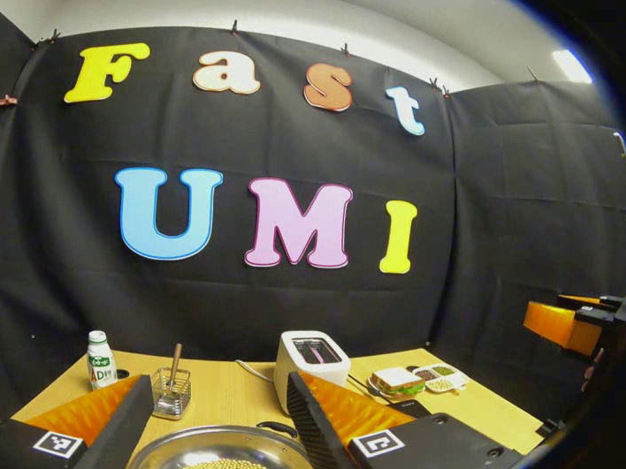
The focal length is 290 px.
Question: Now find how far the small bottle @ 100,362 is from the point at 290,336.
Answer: About 18.4 in

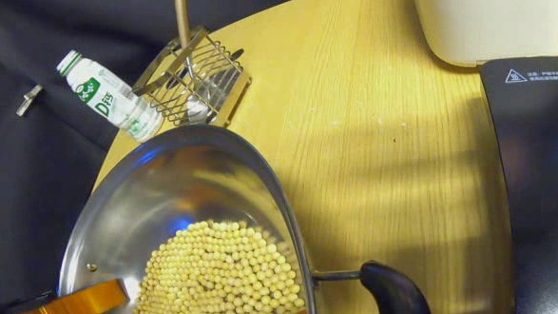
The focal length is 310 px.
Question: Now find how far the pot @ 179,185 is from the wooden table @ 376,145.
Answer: About 6.3 in

